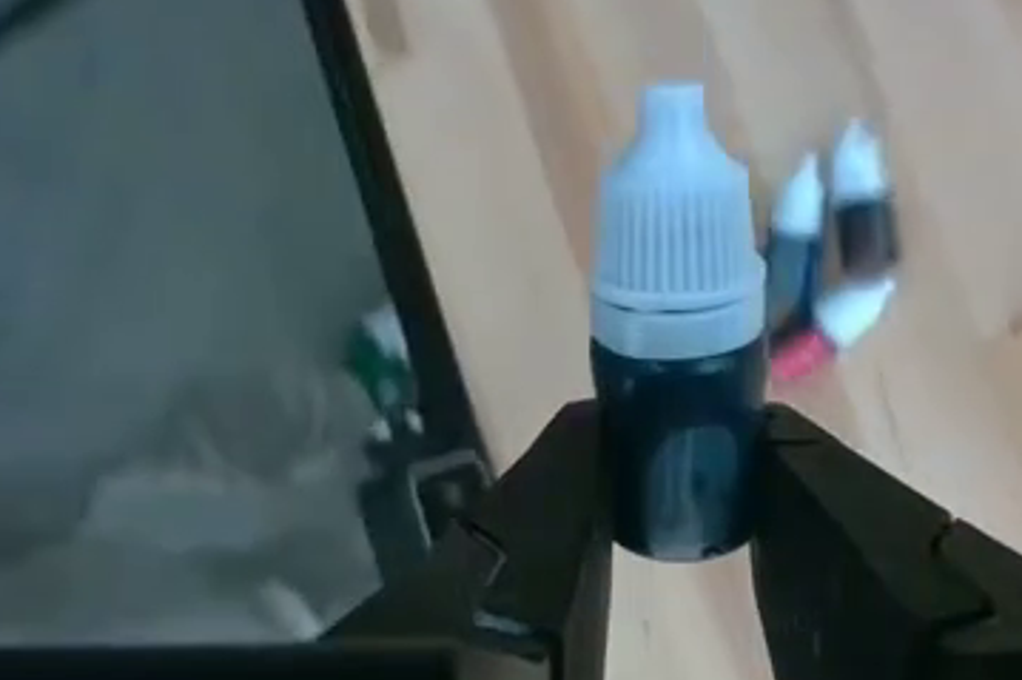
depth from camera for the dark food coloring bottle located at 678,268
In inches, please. 3 in
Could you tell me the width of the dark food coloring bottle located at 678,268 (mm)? 16 mm
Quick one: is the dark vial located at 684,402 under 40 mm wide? yes
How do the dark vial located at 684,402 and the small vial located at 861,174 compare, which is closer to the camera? the dark vial
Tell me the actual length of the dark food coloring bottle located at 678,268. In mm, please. 47 mm
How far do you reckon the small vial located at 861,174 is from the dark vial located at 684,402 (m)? 0.23 m
